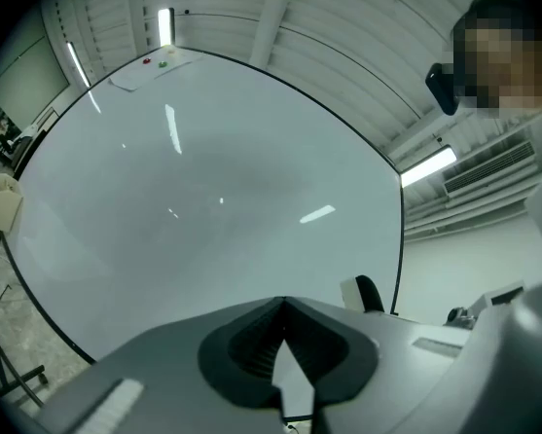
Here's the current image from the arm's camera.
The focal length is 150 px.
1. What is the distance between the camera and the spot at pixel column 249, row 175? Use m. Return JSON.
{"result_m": 0.27}
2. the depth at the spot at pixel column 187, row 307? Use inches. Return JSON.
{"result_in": 7}
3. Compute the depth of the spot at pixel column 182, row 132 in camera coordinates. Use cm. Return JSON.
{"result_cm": 25}
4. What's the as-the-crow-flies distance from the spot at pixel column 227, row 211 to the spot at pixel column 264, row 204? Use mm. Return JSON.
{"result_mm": 64}
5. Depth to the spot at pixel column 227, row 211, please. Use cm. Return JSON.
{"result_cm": 24}
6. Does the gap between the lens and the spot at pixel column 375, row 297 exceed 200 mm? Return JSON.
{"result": false}
